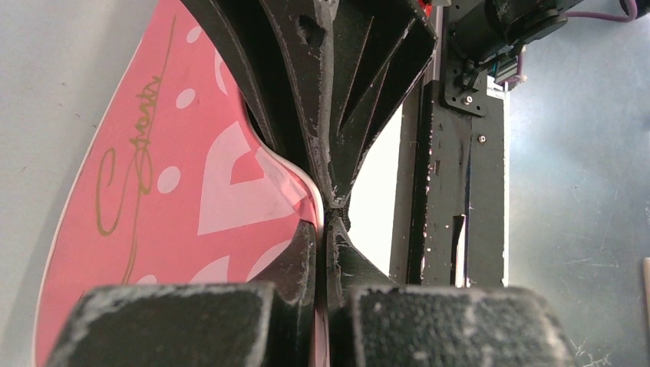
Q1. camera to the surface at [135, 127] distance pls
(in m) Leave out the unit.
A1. 0.274

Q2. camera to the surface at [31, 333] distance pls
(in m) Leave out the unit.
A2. 0.243

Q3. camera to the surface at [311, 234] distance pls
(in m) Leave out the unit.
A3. 0.119

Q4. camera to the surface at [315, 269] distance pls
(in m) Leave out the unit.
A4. 0.090

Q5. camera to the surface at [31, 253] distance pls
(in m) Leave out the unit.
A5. 0.251

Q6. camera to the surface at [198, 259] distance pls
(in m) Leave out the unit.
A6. 0.187

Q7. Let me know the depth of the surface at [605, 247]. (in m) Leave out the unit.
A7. 0.482

